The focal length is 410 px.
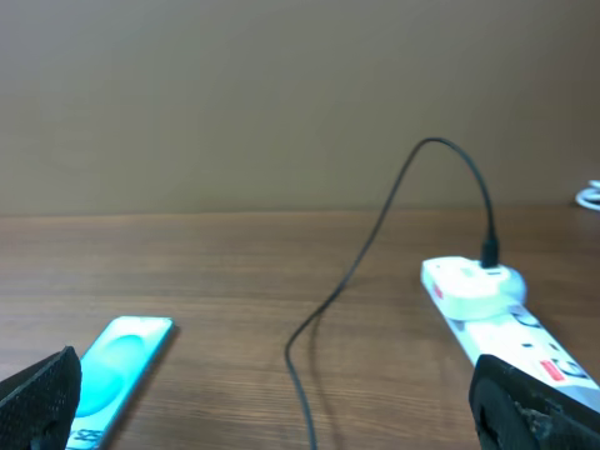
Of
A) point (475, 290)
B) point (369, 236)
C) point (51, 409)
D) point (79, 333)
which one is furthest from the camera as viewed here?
point (369, 236)

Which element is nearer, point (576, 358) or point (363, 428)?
point (363, 428)

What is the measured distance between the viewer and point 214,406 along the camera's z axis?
311 mm

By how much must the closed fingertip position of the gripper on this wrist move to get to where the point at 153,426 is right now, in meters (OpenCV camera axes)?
(-0.104, 0.117, 0.202)

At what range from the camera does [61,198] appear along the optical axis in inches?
26.82

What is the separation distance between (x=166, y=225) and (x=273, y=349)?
1.098ft

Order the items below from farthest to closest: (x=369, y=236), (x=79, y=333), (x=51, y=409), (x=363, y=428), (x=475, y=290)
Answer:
1. (x=369, y=236)
2. (x=79, y=333)
3. (x=475, y=290)
4. (x=363, y=428)
5. (x=51, y=409)

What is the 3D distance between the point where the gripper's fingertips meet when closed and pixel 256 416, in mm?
235

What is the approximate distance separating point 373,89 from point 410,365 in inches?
14.61

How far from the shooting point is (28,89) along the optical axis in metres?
0.600

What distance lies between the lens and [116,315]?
423 millimetres

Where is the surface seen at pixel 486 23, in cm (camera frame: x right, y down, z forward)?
(22.9, -24.9, 50.9)

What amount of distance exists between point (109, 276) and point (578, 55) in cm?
64.4

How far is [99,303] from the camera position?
446 millimetres

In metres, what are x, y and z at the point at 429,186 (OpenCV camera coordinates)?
(0.190, -0.056, 0.611)

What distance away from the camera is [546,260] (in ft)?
1.538

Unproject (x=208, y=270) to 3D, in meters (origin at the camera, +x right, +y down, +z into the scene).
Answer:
(-0.113, 0.056, 0.494)

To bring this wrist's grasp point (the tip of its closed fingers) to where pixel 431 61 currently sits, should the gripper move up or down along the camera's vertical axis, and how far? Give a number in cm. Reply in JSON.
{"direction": "up", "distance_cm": 24.6}

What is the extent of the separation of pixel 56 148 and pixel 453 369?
2.142 feet

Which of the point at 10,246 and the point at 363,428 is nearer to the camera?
the point at 363,428

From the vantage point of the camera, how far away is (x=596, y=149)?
565 mm

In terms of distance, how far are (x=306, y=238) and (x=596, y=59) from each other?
42.2 centimetres

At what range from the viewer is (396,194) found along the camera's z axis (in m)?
0.620

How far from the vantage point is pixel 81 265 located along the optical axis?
524 mm

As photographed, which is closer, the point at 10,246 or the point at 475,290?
the point at 475,290

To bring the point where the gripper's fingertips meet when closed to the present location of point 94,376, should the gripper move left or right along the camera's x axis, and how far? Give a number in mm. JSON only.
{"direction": "left", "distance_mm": 169}

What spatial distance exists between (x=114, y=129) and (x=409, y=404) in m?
0.561
